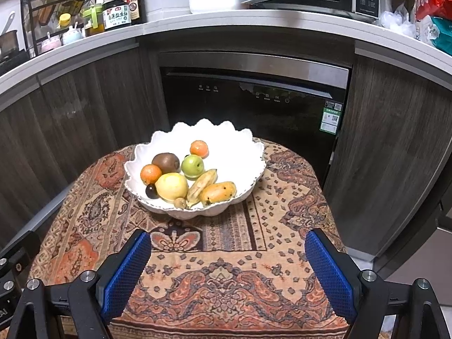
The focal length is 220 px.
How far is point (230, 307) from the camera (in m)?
0.258
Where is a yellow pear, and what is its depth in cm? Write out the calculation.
Location: (172, 187)
Edges: (157, 193), (187, 180)
Size in the image = sqrt((187 - 157)^2 + (193 - 180)^2) = 33 px
Physical size: about 6.1 cm
Depth = focal length * physical size / size in the image = 220 * 6.1 / 33 = 40.7 cm
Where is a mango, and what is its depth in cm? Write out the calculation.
Location: (218, 193)
Edges: (199, 196), (236, 188)
Size in the image = sqrt((236 - 199)^2 + (196 - 188)^2) = 38 px
Physical size: about 6.8 cm
Depth = focal length * physical size / size in the image = 220 * 6.8 / 38 = 39.4 cm
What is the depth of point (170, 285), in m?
0.285
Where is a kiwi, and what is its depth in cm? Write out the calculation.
Location: (166, 162)
Edges: (152, 164), (179, 161)
Size in the image = sqrt((179 - 152)^2 + (164 - 161)^2) = 27 px
Physical size: about 5.8 cm
Depth = focal length * physical size / size in the image = 220 * 5.8 / 27 = 47.3 cm
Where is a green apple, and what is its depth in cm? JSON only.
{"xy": [193, 166], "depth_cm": 44.0}
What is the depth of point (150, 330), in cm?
22.5
